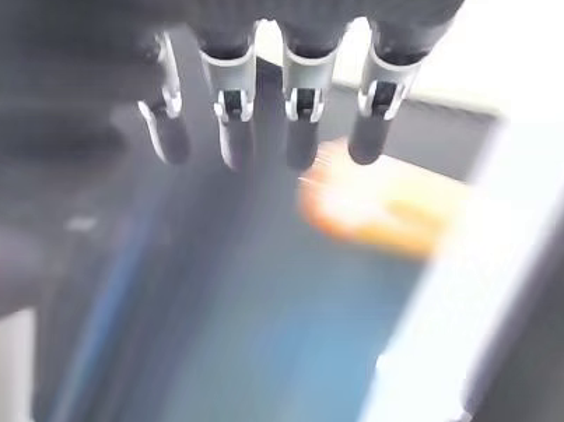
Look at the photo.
Please tell me the depth of the spot at (32,144) as seen from the camera. Answer in a sentence. I'd say 7.6 cm.
How much distance separates the camera from the spot at (109,10)? Answer in a sentence. Its depth is about 6.6 cm.
Give me the range from the camera to the spot at (265,3). Tell me briefly. Approximately 8.6 cm.
